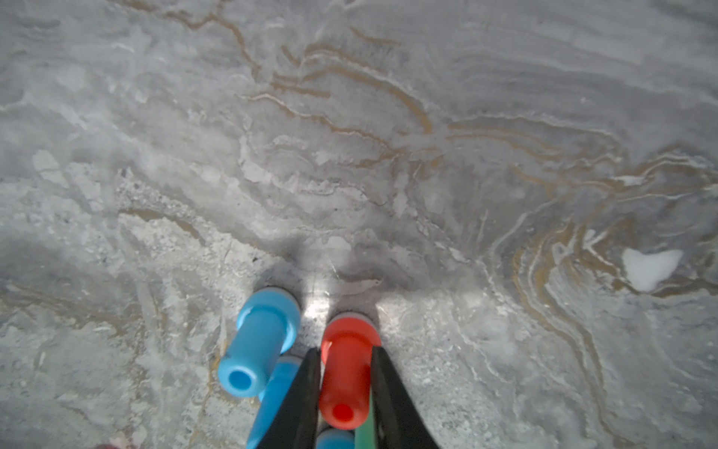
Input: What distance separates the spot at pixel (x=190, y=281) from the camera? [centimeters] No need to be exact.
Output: 12 centimeters
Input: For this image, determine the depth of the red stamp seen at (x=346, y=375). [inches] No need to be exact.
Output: 3 inches
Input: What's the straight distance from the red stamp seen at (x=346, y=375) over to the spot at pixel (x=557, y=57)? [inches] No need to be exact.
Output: 5 inches
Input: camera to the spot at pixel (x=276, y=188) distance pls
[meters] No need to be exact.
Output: 0.10 meters
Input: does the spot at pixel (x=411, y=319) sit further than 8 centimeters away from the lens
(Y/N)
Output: Y
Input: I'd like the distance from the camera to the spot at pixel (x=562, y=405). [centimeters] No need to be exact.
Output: 12 centimeters
